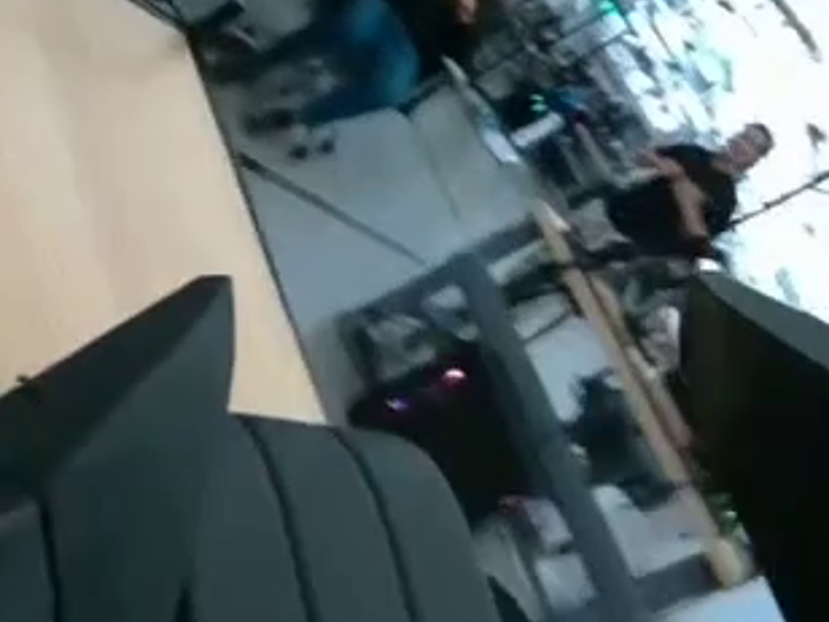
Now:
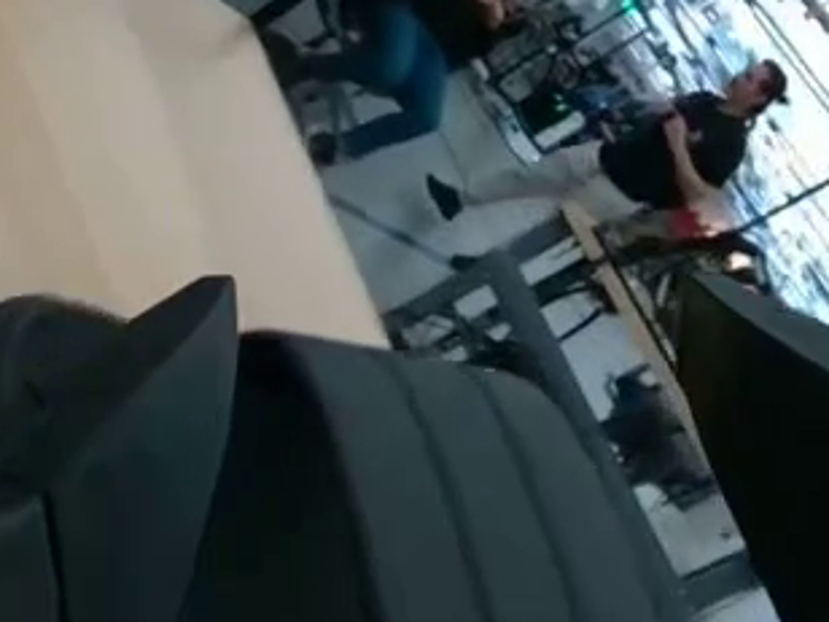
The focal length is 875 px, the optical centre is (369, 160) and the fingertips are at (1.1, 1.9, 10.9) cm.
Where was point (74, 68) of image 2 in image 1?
out of view
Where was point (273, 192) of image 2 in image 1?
[191, 219]
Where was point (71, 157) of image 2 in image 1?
out of view
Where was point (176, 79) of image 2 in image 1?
[91, 98]
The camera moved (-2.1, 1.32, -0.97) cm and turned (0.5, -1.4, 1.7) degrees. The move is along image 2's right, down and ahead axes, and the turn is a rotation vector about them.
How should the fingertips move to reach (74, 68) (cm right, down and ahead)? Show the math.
Match in image 1: out of view, so can't triangulate
Depth by eye ≈ 25.3 cm
Right of the camera = (x - centre x) × depth / focal length = (74 - 369) × 25.3 / 875 = -8.5 cm
Down from the camera = (y - centre y) × depth / focal length = (68 - 160) × 25.3 / 875 = -2.7 cm
From the fingertips = (right, down, depth) - fingertips = (-8.5, -2.7, 25.3) - (1.1, 1.9, 10.9) = (-9.6, -4.6, 14.4) cm
Is that point where the fingertips would close? no
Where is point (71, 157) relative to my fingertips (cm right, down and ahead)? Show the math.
Match in image 1: out of view, so can't triangulate
Depth by eye ≈ 22.7 cm
Right of the camera = (x - centre x) × depth / focal length = (71 - 369) × 22.7 / 875 = -7.7 cm
Down from the camera = (y - centre y) × depth / focal length = (157 - 160) × 22.7 / 875 = -0.1 cm
From the fingertips = (right, down, depth) - fingertips = (-7.7, -0.1, 22.7) - (1.1, 1.9, 10.9) = (-8.8, -2.0, 11.8) cm
Is that point where the fingertips would close? no
